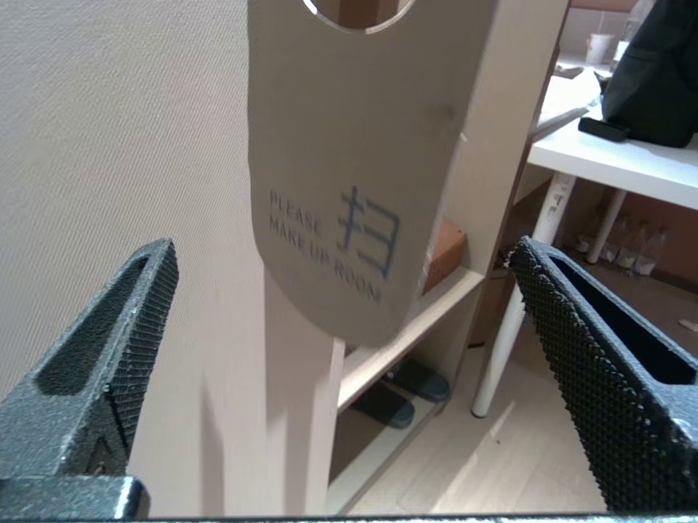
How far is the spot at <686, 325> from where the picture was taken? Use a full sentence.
The spot at <686, 325> has a depth from the camera of 160.8 cm.
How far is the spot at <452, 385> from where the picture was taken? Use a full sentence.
The spot at <452, 385> has a depth from the camera of 123.5 cm.
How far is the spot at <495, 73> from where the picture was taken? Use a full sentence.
The spot at <495, 73> has a depth from the camera of 83.1 cm.
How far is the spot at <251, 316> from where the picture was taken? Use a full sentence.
The spot at <251, 316> has a depth from the camera of 27.4 cm.
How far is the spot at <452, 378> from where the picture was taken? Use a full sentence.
The spot at <452, 378> has a depth from the camera of 121.6 cm.
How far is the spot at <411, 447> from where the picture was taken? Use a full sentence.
The spot at <411, 447> has a depth from the camera of 117.1 cm.
